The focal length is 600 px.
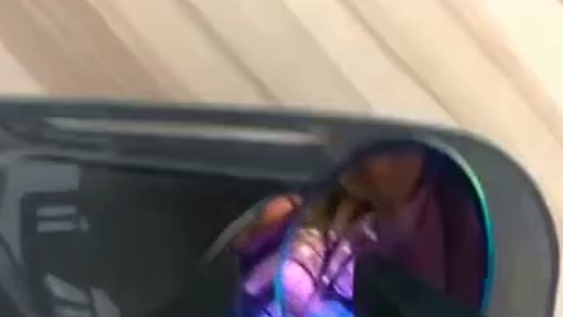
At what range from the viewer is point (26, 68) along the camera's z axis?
7.28 inches

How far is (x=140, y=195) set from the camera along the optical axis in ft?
0.627

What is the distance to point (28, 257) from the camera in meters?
0.186

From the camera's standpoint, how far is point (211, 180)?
0.194 metres

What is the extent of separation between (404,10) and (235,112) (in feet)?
0.224

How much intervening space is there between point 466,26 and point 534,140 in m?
0.046

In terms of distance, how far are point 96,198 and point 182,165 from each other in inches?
1.17

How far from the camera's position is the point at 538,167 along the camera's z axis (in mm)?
211

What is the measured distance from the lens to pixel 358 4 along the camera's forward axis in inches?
8.04

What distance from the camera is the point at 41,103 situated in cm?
18.6

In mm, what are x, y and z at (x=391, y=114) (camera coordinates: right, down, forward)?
(37, -15, 204)

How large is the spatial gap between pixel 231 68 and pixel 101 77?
0.138 feet

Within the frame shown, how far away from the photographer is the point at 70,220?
0.617ft

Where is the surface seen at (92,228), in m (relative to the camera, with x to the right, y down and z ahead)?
(-0.061, 0.023, 0.189)

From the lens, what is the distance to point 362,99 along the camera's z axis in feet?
0.665

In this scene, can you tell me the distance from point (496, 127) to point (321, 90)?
0.063m

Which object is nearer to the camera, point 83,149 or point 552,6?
point 83,149

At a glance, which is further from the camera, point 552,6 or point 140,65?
point 552,6

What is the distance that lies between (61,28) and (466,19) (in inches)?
5.38

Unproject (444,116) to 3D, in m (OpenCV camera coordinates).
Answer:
(0.056, -0.014, 0.207)

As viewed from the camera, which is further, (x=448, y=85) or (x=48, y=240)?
(x=448, y=85)
